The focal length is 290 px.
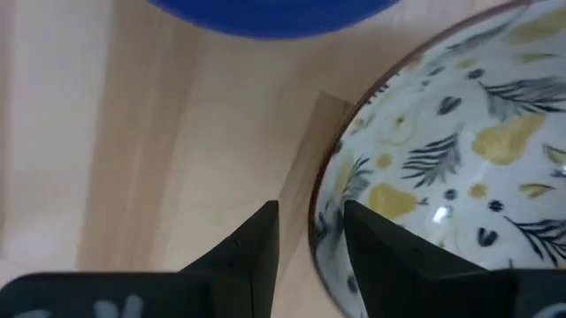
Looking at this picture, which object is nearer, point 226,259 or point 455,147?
point 226,259

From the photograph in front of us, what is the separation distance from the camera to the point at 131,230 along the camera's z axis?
5.81 inches

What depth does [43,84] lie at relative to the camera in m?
0.122

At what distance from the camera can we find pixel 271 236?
0.079m

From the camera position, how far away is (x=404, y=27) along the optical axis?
0.116 m

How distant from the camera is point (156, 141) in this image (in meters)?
0.131

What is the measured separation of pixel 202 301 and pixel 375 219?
63 mm

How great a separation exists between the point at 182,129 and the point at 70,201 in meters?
0.071

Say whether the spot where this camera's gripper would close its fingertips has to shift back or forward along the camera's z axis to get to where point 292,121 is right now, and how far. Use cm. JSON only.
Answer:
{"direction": "forward", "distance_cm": 2.0}

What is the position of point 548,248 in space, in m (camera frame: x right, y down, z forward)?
(0.119, 0.040, 0.127)

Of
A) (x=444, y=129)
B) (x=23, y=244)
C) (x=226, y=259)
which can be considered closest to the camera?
(x=226, y=259)

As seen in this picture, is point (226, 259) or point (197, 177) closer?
point (226, 259)

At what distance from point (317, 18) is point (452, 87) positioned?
0.070m

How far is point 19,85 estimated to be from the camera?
122 mm

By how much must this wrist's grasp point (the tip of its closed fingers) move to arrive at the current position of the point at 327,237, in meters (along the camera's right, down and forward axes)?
(0.007, 0.012, 0.003)

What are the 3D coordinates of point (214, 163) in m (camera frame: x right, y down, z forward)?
(-0.033, 0.002, 0.135)

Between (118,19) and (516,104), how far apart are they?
6.56 inches

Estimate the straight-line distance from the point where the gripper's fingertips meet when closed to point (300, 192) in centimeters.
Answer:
3.2

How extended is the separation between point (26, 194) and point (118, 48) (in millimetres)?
89

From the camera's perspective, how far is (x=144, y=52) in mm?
118

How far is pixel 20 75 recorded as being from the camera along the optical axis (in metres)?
0.121

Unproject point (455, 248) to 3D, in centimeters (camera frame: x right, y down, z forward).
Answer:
(8.2, 4.2, 13.6)

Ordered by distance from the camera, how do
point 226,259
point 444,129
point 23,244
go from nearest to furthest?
point 226,259
point 444,129
point 23,244

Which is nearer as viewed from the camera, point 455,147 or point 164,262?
point 455,147

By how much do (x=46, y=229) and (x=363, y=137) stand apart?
0.539 feet

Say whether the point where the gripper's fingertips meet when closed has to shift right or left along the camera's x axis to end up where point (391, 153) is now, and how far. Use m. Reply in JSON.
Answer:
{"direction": "right", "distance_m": 0.036}

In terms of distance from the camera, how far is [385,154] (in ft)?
0.399
